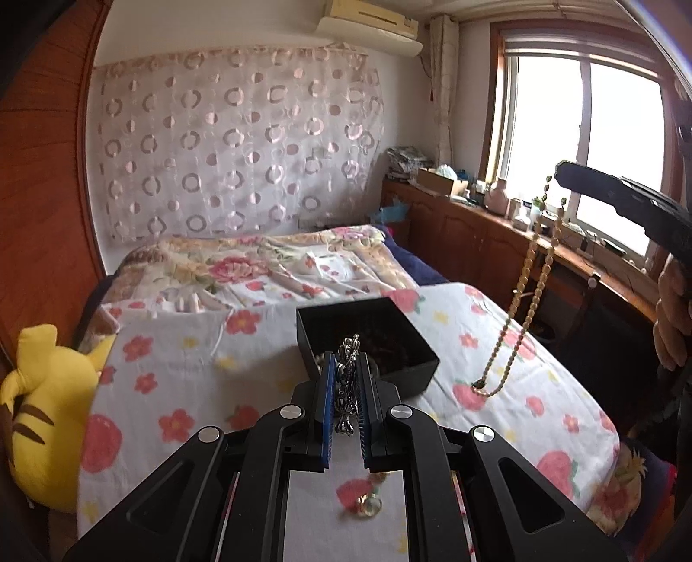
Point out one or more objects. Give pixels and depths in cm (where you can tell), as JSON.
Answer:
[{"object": "yellow plush toy", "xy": [48, 415]}, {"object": "black jewelry box", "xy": [368, 342], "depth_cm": 34.4}, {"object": "strawberry-print sheet", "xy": [182, 372], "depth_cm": 27.2}, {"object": "silver ornate necklace", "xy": [347, 389]}, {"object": "wooden cabinet", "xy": [476, 234], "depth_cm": 143.4}]

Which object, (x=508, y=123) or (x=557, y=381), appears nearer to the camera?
(x=557, y=381)

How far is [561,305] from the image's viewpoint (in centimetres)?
122.5

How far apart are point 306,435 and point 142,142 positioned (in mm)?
2119

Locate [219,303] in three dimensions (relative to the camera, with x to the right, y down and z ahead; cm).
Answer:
(-41.8, 3.1, 81.1)

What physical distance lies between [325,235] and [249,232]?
0.887 meters

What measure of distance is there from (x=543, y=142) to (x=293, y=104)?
1.808 metres

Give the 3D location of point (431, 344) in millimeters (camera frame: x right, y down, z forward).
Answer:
(123, 72, 364)

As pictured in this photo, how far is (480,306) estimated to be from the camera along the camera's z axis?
18.17 inches

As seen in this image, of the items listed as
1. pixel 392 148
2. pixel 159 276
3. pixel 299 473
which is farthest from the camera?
pixel 392 148

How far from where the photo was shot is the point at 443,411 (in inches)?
10.48

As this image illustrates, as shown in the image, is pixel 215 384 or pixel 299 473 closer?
pixel 299 473

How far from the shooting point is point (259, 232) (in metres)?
2.001

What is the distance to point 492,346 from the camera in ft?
1.204

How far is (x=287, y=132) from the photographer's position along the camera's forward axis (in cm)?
166.0

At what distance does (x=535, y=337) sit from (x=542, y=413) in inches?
51.14

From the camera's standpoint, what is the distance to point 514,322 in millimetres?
426

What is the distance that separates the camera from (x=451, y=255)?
1.650 metres
